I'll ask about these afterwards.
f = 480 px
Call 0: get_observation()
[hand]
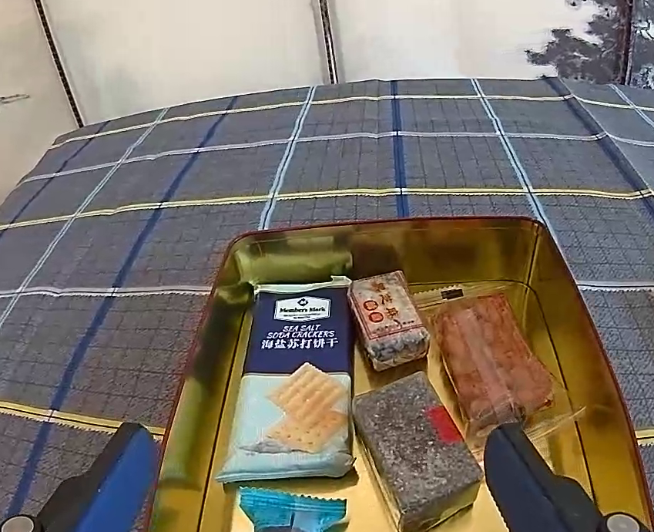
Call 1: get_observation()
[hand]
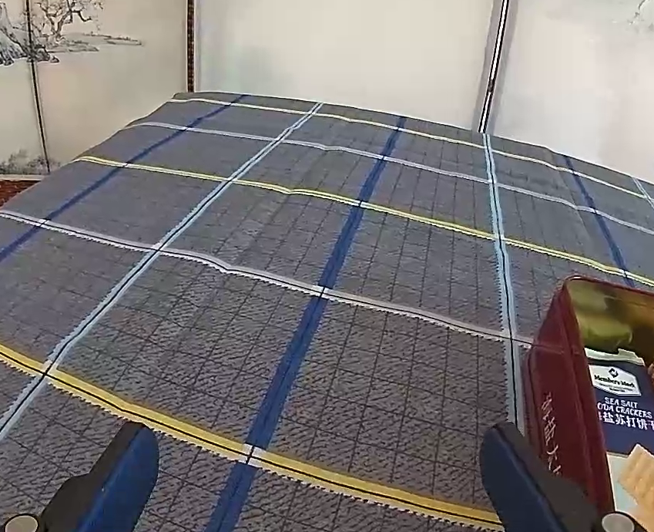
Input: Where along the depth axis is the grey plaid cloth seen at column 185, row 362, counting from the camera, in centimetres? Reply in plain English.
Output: Approximately 20.3 centimeters.
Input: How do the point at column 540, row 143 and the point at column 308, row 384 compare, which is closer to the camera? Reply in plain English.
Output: The point at column 308, row 384, it seems.
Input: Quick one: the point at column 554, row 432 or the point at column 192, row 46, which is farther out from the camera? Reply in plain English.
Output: the point at column 192, row 46
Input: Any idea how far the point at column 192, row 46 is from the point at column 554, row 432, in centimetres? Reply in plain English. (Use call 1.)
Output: approx 79.9 centimeters
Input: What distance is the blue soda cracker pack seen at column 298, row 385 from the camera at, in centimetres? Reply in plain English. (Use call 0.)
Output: That's 22.0 centimeters.
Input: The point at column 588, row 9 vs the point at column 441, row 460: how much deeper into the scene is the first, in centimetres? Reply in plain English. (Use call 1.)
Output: It's 37.7 centimeters deeper.
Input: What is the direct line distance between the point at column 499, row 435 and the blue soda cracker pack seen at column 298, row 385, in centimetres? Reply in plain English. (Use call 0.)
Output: Estimated: 13.5 centimeters.
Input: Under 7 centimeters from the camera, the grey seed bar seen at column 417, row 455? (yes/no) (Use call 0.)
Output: No
